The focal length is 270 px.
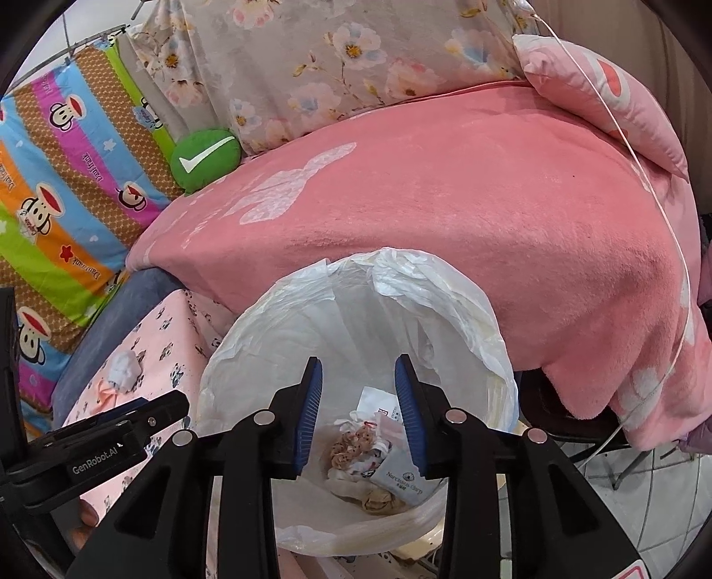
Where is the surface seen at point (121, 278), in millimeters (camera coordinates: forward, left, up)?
(844, 994, 92)

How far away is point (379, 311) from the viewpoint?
0.926 ft

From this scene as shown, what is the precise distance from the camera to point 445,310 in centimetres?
19.6

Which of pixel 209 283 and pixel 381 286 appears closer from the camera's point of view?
pixel 381 286

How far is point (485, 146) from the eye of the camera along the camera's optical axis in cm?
28.5

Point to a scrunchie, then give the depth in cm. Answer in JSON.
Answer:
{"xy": [349, 448], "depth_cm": 33.0}

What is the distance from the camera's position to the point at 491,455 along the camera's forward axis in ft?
0.198

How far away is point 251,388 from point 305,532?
171 mm

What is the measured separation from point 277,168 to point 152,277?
0.510 metres

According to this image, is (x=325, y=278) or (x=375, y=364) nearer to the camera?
(x=325, y=278)

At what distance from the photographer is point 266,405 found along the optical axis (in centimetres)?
27.0

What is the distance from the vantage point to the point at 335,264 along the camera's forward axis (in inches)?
10.45

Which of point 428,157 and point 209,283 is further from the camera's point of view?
point 209,283

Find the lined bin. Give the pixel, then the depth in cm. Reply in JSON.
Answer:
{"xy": [445, 294], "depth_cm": 19.3}

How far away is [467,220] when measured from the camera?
21.3 cm

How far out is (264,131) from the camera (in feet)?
3.064

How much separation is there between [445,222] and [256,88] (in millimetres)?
1003

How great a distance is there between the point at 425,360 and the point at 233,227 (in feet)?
1.133

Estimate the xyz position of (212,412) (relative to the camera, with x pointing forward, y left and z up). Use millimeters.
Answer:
(199, 125, -96)
